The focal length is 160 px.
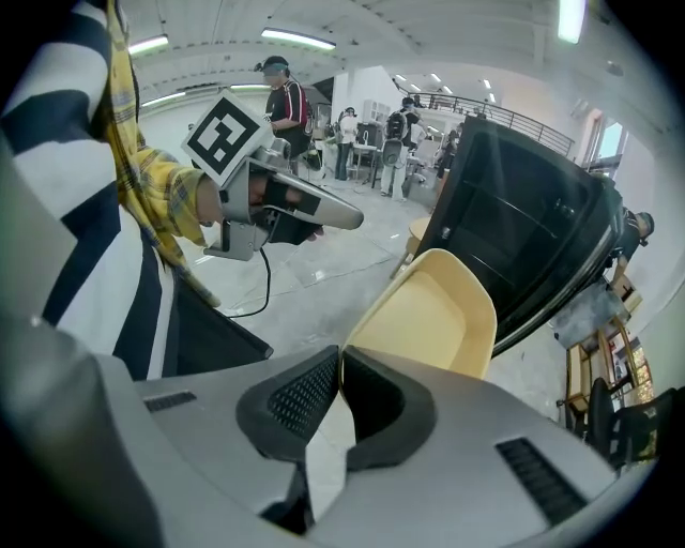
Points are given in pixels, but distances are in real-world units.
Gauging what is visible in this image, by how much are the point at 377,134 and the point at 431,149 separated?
1.29 metres

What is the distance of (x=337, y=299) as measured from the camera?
3.677 feet

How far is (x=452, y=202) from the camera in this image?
1.294 ft

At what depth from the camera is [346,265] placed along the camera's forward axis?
4.537 ft

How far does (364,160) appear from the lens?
3338 mm

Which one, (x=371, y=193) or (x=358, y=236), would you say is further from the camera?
(x=371, y=193)

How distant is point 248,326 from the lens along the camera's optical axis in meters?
0.88

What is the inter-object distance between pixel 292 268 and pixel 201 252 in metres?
1.01

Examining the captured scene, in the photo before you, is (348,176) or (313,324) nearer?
(313,324)

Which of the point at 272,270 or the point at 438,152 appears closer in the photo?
the point at 272,270

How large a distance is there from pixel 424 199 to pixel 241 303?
3412mm

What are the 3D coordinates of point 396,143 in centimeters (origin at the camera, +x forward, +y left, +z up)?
(229.4, -91.7, 221.8)

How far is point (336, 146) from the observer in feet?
10.03

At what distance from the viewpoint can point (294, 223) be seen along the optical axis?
173 mm

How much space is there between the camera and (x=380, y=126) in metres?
2.93

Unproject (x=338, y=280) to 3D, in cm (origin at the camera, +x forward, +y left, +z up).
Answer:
(124.6, 3.7, -6.9)

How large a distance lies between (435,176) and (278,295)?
3852 millimetres

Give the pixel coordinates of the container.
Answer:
(435,315)
